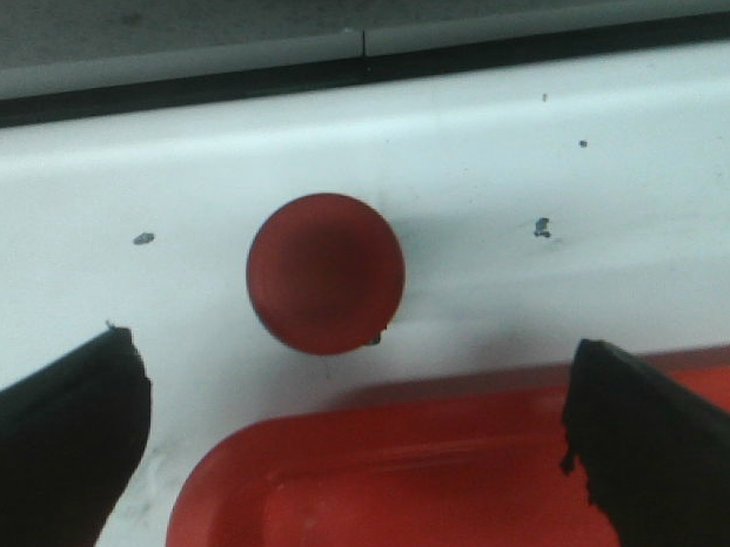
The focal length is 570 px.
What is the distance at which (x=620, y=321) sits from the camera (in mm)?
201

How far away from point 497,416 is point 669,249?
91mm

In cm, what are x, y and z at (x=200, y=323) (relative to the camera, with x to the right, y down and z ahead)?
(-5.9, 1.8, 20.8)

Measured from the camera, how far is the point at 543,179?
211 millimetres

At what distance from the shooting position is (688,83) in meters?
0.215

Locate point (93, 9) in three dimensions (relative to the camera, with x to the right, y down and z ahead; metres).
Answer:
(-0.069, -0.067, 0.145)

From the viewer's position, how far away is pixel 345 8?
15.6 centimetres

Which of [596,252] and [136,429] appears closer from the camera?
[136,429]

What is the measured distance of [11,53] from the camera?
162 millimetres

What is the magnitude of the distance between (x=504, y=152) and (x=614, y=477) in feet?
0.487

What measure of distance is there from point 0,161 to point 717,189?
26.5 centimetres

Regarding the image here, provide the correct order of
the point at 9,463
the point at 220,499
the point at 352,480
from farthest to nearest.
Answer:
the point at 352,480
the point at 220,499
the point at 9,463

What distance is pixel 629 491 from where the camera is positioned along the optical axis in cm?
8.2

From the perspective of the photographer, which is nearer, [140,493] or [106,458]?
[106,458]

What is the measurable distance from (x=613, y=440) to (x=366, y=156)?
0.150 meters

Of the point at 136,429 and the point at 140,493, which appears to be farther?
the point at 140,493

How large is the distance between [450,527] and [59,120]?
205mm

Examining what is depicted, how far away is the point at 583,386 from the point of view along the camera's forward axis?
0.094 meters

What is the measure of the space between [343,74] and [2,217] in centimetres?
13.7

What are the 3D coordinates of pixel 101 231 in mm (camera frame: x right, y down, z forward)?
(-97, -15, 213)

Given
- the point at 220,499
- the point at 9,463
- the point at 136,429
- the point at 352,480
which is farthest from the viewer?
the point at 352,480

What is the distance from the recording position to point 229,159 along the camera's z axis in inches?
8.48

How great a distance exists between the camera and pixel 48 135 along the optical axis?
0.218 m
